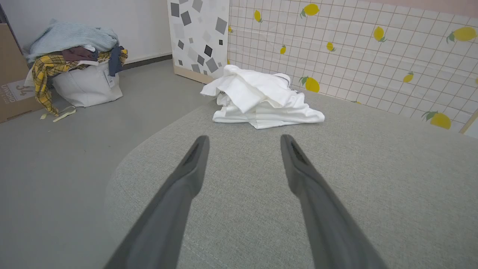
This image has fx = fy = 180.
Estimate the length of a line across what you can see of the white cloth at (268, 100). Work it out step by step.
Real size ≈ 24.7 cm
Edges: (202, 90), (309, 107)
Apparent size = √((309 − 202)² + (107 − 90)²) = 108 px
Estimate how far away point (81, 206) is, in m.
0.587
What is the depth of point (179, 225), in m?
0.068
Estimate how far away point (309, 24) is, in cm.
88.5
